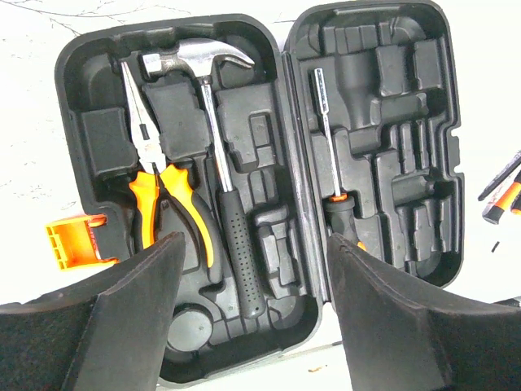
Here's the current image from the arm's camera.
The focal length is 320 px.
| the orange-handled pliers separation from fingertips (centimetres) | 11.7 |
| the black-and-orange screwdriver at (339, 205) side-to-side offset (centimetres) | 6.5 to the right |
